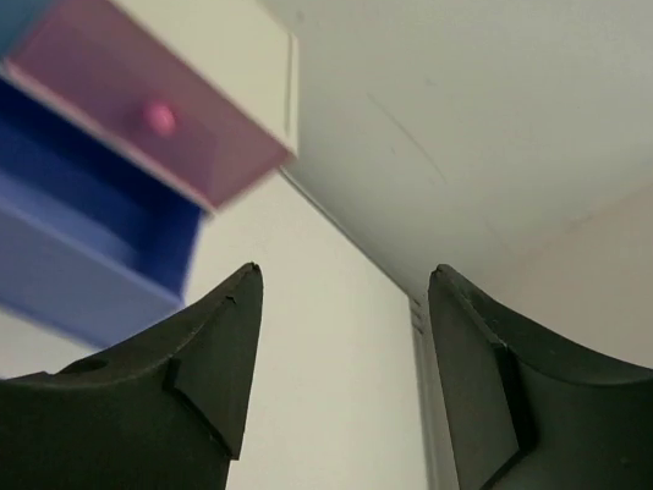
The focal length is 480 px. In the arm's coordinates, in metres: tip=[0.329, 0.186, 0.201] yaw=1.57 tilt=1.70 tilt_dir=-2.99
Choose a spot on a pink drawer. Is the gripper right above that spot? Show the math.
Pink drawer: pixel (138, 111)
Where the gripper would land: (7, 481)
Offset right in the image ≈ -0.064 m (as if seen from straight overhead; perspective puts the point's pixel right of the landing spot)
Offset up in the image ≈ 0.158 m
Image right, in the arm's axes = (cos(yaw), sin(yaw)) = (cos(1.57), sin(1.57)) = (0.001, 1.000)
Image up, in the arm's axes = (-sin(yaw), cos(yaw)) = (-1.000, 0.001)
Move = offset right × image right + offset up × image up = -0.064 × (0.001, 1.000) + 0.158 × (-1.000, 0.001) = (-0.158, -0.064) m
Goal = tip + move = (0.329, 0.186) + (-0.158, -0.064) = (0.171, 0.122) m
Length of the move = √((-0.158)² + (-0.064)²) = 0.170 m
Lined up (within 0.02 m)? 0.170 ≥ 0.02, so no
